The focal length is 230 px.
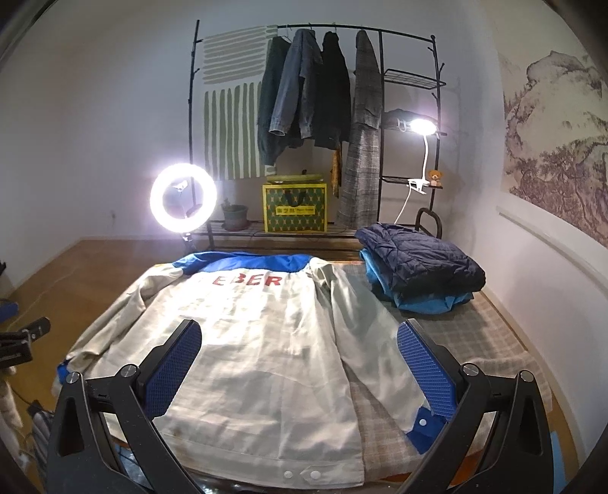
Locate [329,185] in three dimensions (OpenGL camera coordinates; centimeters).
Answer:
(15.1, 35.8, -119.9)

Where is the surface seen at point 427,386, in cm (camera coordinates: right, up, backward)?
(5.2, -5.5, -7.4)

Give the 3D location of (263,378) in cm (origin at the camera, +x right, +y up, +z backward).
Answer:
(-6.6, -22.2, -37.1)

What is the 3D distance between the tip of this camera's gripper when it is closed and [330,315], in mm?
412

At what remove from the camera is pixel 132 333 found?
0.461 metres

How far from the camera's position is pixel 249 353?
427 millimetres

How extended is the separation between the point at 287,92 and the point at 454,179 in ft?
4.532

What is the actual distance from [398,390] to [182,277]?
2.290 ft

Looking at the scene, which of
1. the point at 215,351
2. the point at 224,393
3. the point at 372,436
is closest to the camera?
the point at 372,436

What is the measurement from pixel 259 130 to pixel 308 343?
901 mm

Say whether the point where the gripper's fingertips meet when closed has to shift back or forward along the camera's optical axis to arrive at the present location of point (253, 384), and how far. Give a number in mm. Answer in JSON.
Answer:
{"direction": "forward", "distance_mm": 230}

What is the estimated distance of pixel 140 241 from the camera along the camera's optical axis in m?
1.824

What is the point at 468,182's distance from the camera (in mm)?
1272

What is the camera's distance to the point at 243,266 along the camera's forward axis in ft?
2.477

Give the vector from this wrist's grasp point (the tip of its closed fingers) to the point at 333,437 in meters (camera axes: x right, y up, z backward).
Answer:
(0.048, -0.235, -0.135)

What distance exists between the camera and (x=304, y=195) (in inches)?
46.74

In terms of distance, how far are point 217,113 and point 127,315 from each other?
3.643ft

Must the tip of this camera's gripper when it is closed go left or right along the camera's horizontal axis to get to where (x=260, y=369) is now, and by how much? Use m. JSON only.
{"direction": "left", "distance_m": 0.074}

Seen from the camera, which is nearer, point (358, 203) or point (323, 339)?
point (323, 339)

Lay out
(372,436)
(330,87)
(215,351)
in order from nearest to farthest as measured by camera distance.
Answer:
(372,436) → (215,351) → (330,87)

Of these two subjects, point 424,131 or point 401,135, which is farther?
point 401,135

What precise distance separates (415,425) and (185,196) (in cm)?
101.3

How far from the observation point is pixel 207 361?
0.408 meters

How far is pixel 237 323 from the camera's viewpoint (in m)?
0.515

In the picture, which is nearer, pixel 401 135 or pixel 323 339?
pixel 323 339

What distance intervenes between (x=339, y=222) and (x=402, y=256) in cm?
60.8

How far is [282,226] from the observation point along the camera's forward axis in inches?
49.83
